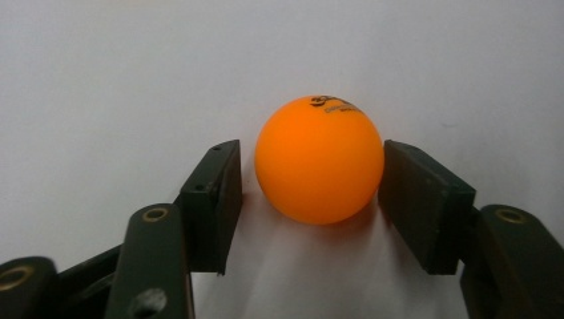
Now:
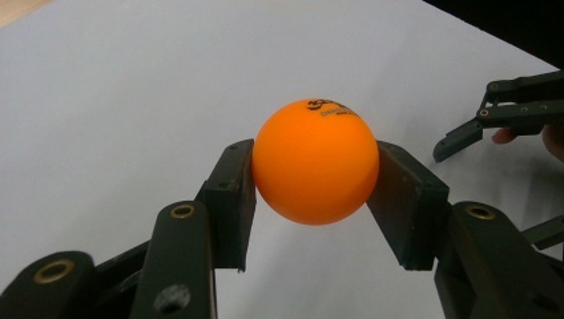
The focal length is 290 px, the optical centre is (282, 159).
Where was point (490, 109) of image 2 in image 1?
moved
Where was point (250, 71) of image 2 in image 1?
[65, 148]
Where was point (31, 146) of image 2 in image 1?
out of view
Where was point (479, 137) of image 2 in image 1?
moved
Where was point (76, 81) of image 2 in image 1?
out of view
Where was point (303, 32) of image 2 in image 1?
[187, 31]
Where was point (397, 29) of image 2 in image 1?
out of view
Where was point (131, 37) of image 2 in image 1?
out of view
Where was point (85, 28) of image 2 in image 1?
out of view
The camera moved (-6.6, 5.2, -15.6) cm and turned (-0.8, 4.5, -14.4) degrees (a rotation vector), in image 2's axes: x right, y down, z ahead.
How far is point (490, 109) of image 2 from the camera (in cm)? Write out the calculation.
In image 1: it moved, so can't triangulate
Depth by eye ≈ 21.4 cm
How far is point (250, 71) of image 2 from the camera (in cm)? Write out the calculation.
In image 1: (65, 148)
Lens distortion: small
With the camera's turn undone = (65, 148) rotated by (0.8, -4.5, 14.4) degrees = (38, 83)
Shift in x = 38 - 250 = -212 px
Pixels from centre = 38 - 282 = -244 px
Depth = (focal length · move right - pixels from centre · move ahead) / shift = (290 · (-6.6) - (-244) · (-15.6)) / (-212) = (-1914 - 3806.4) / (-212) = -5720.4 / (-212) = 27.0 cm
